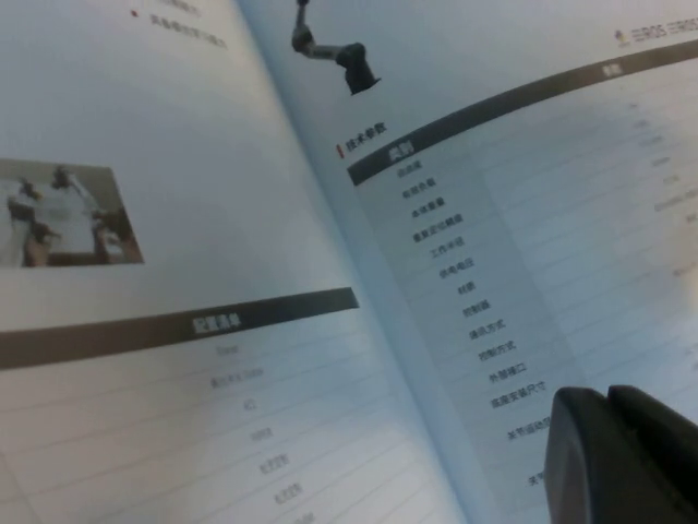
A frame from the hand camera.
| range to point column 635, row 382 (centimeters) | 21.7 |
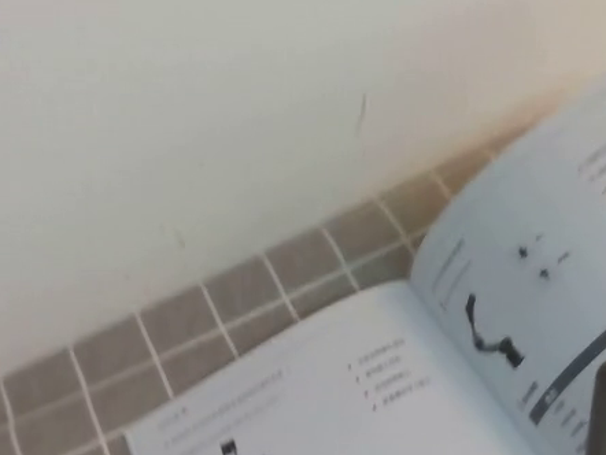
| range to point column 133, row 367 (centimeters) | 59.1 |
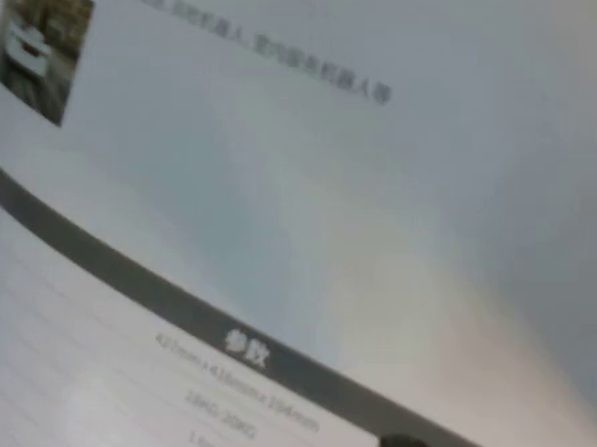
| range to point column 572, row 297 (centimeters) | 14.2 |
